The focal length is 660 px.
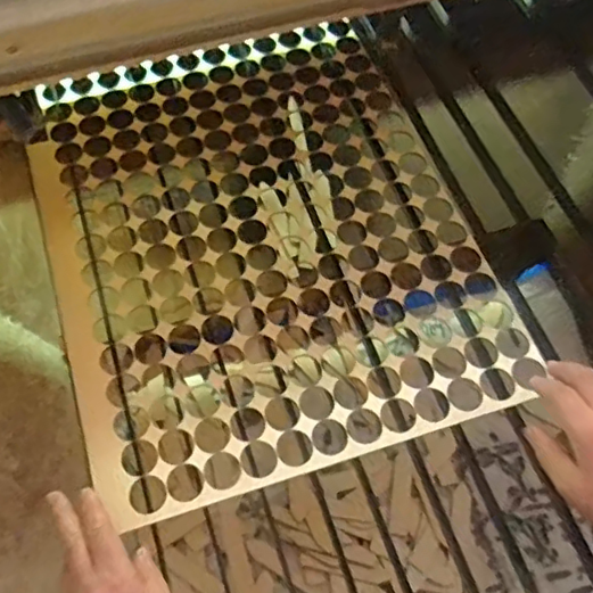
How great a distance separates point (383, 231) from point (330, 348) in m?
0.160

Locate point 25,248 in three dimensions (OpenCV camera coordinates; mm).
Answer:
(-389, -69, 928)

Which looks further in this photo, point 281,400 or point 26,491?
point 26,491

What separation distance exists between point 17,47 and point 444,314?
47.9 centimetres

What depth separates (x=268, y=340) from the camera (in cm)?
68.9

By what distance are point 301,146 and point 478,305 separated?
289 millimetres

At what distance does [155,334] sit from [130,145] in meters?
0.263

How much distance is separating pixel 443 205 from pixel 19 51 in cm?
49.5

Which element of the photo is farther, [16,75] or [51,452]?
[51,452]

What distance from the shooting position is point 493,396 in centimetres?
67.3

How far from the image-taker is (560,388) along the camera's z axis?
1.894ft

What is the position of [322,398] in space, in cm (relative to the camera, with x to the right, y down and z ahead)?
(2.5, 10.1, 66.0)

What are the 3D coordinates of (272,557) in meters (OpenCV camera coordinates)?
(-0.033, 0.345, 0.880)

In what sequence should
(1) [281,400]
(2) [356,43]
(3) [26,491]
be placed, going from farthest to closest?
(2) [356,43] → (3) [26,491] → (1) [281,400]

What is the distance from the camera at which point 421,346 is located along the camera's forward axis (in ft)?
2.264

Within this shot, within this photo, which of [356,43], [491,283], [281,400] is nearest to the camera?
[281,400]

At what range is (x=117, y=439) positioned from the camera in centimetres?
63.8

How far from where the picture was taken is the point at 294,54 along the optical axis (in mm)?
904

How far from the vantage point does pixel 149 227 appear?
753 mm

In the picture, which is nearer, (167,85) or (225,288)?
(225,288)

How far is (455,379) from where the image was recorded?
2.210 feet

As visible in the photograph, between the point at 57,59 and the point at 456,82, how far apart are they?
68.2cm

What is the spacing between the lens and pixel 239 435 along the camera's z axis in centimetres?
64.0
